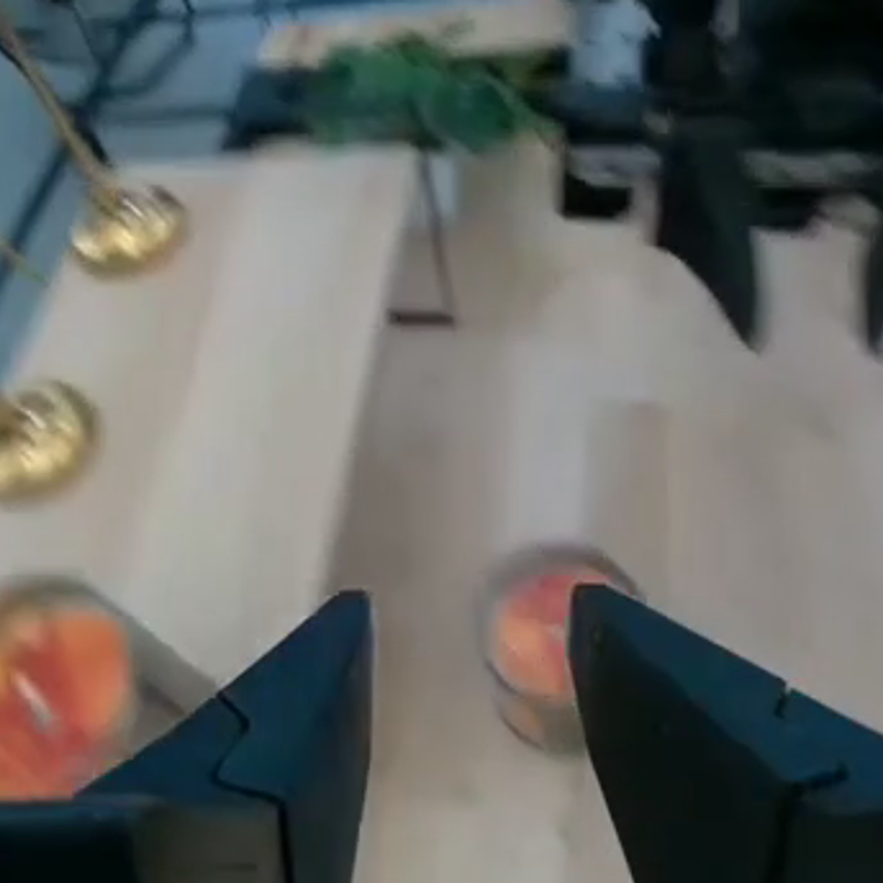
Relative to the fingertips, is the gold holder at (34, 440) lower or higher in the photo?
Higher.
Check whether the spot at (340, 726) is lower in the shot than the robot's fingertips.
Yep.
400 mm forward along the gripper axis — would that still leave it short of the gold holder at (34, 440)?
Nope.
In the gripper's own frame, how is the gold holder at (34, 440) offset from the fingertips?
Left by 0.173 m, down by 0.062 m and forward by 0.267 m.
